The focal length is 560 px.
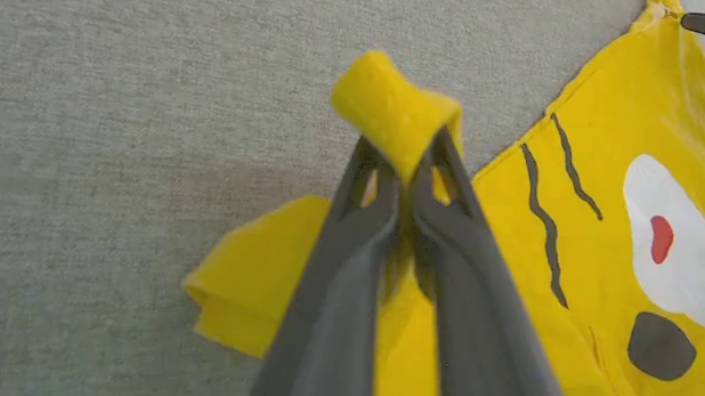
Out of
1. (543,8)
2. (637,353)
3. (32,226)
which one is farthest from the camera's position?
(543,8)

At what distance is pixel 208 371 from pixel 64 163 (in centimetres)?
6.2

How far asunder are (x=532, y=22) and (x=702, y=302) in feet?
0.505

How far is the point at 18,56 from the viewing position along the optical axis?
13.4 centimetres

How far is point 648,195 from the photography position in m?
0.269

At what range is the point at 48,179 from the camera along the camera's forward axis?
0.442 feet

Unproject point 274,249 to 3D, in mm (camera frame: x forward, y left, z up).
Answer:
(128, 17, -11)

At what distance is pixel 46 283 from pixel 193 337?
1.43 inches

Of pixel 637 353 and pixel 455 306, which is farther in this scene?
pixel 637 353

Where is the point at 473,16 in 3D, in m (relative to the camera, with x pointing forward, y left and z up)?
(0.234, -0.054, 0.080)

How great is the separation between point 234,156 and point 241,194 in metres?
0.011

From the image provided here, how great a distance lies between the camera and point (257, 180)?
162mm

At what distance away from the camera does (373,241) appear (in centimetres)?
7.9

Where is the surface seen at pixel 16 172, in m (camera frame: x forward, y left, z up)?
(0.131, 0.077, 0.006)

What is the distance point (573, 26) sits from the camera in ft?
0.932

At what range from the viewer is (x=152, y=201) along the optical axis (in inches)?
5.76

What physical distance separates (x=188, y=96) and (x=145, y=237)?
1.56 inches

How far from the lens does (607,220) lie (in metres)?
0.243

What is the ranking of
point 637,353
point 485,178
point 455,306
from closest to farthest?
point 455,306 < point 485,178 < point 637,353

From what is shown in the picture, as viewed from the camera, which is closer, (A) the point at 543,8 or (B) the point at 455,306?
(B) the point at 455,306

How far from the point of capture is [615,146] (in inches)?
10.51

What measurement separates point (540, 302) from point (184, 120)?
139 millimetres
